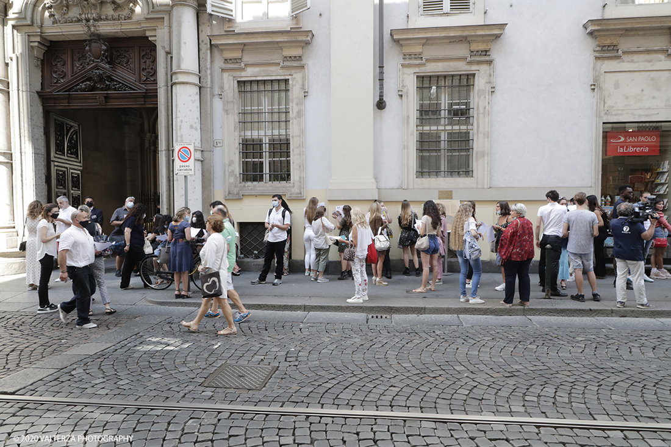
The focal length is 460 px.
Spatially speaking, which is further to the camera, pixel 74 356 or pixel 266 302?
pixel 266 302

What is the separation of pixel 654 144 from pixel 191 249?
1101 centimetres

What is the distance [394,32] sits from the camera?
36.0 ft

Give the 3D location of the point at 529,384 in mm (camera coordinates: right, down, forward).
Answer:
(1834, 1521, 4320)

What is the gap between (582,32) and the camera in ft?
35.1

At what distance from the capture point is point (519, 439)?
131 inches

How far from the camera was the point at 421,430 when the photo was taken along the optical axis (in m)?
3.46

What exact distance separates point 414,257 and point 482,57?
5076 millimetres

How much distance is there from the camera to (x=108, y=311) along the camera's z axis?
24.1 feet

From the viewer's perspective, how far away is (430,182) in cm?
1134

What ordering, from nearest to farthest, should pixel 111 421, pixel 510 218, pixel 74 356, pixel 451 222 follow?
pixel 111 421 → pixel 74 356 → pixel 510 218 → pixel 451 222

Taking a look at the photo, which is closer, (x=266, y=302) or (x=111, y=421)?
(x=111, y=421)

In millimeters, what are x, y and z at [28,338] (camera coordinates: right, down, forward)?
(-4004, 1503, 5965)

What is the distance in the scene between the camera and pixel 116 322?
22.5ft

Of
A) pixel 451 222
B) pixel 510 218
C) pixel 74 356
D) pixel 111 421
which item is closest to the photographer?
pixel 111 421

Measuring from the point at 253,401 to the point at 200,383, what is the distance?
701 mm

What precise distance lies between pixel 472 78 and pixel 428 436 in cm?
975

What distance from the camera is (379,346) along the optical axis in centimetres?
557

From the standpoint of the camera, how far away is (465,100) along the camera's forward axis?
11.3 metres

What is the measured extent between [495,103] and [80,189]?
1265 centimetres

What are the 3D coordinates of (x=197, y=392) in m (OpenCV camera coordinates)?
(-1.25, 1.54, 4.16)

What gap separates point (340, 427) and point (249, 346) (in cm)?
230

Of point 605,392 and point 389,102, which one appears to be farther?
point 389,102
